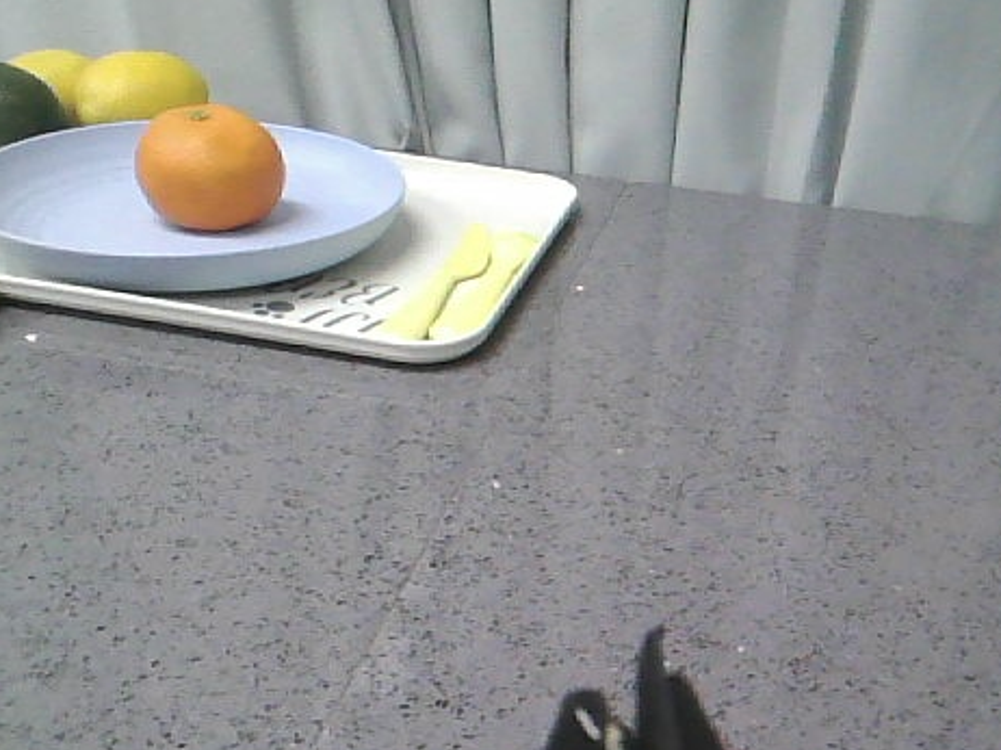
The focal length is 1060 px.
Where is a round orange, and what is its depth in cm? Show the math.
Location: (211, 165)
Edges: (210, 105), (210, 230)
Size in the image = 230 - 105 = 125 px
Physical size ≈ 6.5 cm
Depth = focal length × physical size / size in the image = 1060 × 6.5 / 125 = 55.1 cm
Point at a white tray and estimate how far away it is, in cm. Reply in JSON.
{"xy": [321, 311], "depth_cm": 52.3}
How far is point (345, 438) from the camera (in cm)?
42.8
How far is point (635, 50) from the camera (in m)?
0.70
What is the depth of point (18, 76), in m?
0.62
